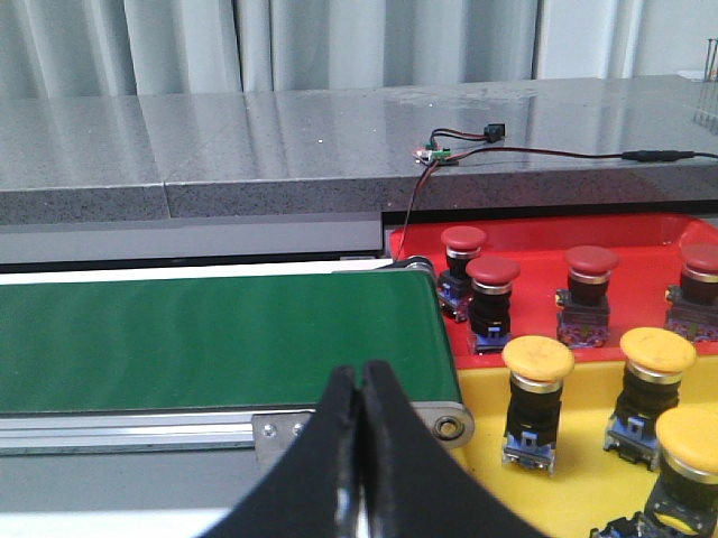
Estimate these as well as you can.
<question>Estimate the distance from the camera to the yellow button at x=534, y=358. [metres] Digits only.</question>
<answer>0.305</answer>
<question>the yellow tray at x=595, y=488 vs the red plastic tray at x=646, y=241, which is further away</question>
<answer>red plastic tray</answer>
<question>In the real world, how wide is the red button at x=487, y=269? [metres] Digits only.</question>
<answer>0.037</answer>
